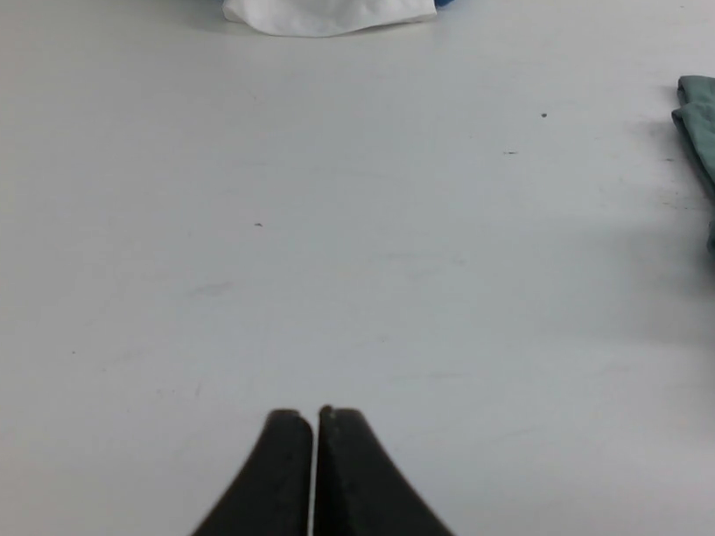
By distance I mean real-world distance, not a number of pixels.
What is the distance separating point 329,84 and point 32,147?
17.6 cm

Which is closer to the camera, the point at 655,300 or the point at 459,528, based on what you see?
the point at 459,528

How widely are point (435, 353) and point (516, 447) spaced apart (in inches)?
1.96

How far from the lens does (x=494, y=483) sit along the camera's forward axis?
0.267 meters

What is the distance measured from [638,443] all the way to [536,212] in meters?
0.134

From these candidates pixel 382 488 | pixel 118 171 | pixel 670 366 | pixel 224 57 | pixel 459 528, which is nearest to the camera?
pixel 382 488

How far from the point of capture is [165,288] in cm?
33.3

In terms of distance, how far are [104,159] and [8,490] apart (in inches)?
7.91

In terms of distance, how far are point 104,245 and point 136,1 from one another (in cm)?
28.5

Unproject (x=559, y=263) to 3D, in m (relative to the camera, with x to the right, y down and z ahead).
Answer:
(0.088, -0.002, 0.355)

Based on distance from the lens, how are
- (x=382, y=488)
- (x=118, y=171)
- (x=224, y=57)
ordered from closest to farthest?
(x=382, y=488), (x=118, y=171), (x=224, y=57)

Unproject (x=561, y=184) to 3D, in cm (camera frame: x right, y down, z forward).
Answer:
(10.1, -4.1, 40.2)

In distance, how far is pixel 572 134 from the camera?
44.0 cm

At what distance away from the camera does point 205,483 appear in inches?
10.28

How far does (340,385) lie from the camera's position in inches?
11.67

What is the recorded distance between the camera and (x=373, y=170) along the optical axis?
407mm

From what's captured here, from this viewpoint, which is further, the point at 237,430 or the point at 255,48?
the point at 255,48

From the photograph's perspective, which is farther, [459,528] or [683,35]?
[683,35]

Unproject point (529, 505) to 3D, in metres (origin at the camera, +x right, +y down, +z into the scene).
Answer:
(0.055, 0.077, 0.261)

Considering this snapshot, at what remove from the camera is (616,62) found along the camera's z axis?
0.512 metres

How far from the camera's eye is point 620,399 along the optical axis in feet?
0.975

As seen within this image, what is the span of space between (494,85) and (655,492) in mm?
282

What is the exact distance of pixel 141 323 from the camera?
12.43 inches
